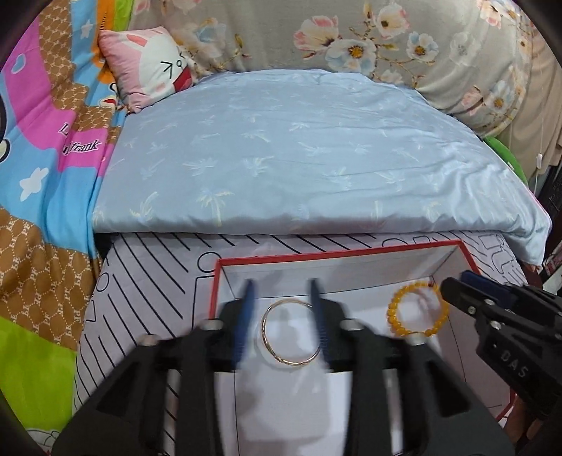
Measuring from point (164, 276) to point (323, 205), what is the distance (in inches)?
7.30

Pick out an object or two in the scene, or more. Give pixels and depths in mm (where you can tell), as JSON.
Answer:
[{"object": "red box", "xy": [218, 280], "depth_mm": 137}, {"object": "gold bangle", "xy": [292, 332]}, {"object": "blue blanket", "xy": [299, 147], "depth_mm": 308}]

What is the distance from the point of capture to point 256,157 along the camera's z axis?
0.284 meters

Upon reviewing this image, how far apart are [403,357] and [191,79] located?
3.245 ft

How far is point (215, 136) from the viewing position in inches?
12.90

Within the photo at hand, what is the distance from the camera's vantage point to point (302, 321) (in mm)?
177

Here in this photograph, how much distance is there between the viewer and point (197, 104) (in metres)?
0.461

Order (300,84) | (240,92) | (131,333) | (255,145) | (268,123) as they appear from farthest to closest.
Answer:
(300,84)
(240,92)
(268,123)
(255,145)
(131,333)

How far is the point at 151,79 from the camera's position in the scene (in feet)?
1.531

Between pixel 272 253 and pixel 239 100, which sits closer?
pixel 272 253

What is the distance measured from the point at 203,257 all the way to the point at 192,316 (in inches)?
2.60

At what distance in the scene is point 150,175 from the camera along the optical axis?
0.254 meters

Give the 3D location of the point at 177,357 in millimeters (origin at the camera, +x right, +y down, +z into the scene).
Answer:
(-40, 50, 64)

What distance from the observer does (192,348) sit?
0.210ft

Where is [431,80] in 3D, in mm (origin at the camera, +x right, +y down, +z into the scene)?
(699, -684, 640)

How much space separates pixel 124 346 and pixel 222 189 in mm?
200

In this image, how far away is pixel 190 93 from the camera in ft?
1.844

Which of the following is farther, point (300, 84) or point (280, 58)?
point (280, 58)
